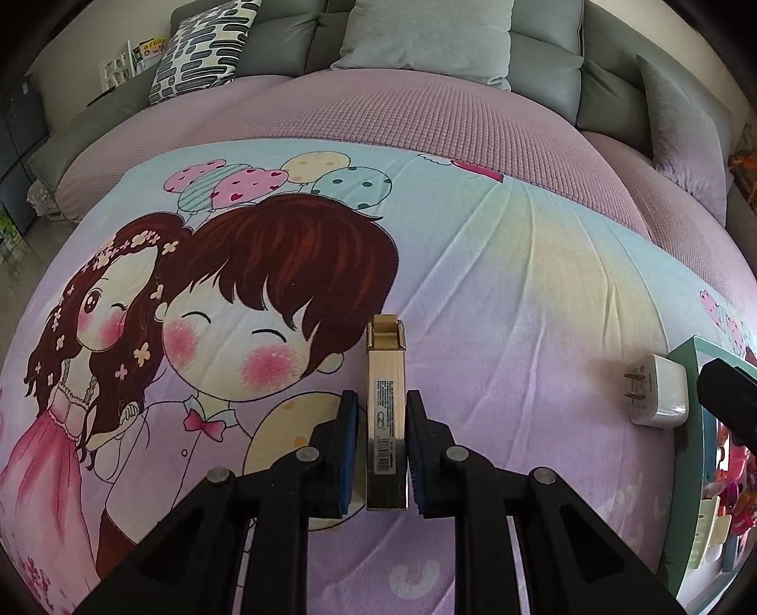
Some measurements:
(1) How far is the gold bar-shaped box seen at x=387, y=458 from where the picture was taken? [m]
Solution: about 0.097 m
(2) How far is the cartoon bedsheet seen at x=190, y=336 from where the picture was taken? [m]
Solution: about 0.134 m
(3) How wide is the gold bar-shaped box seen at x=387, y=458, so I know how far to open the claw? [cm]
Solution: about 1.4 cm
